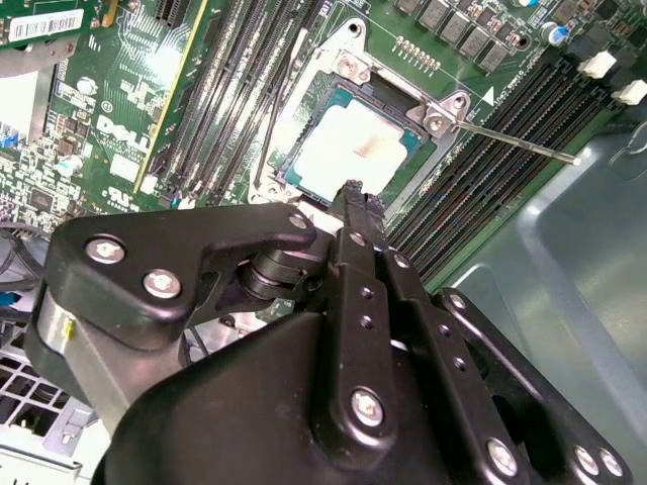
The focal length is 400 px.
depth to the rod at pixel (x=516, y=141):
140 millimetres
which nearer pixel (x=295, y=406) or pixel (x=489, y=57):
pixel (x=295, y=406)
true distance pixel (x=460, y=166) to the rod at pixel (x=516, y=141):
52 millimetres
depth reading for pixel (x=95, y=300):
65 millimetres
